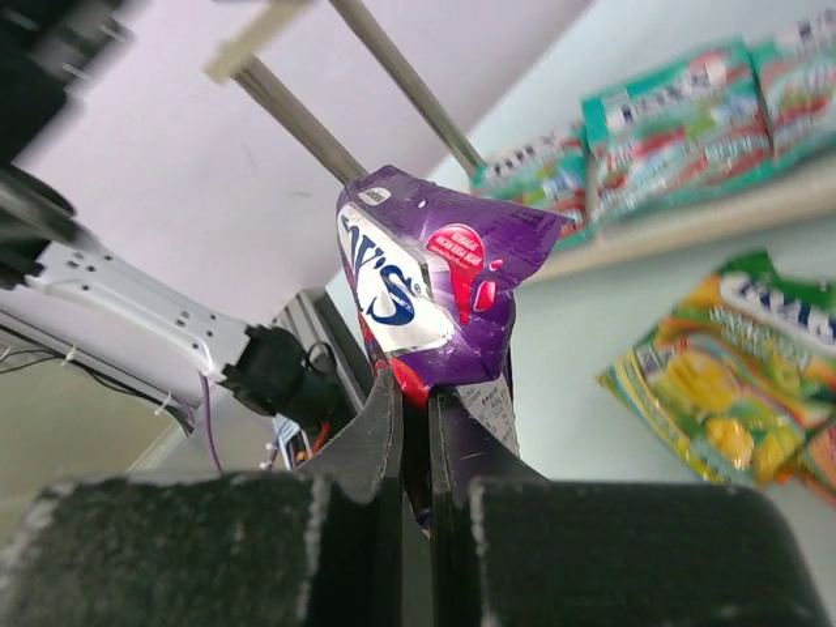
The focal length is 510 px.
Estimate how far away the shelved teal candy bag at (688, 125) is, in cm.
39.0
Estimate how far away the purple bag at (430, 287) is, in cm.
13.1
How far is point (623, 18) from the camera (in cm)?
71.5
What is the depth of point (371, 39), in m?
0.49
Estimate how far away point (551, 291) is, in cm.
50.8
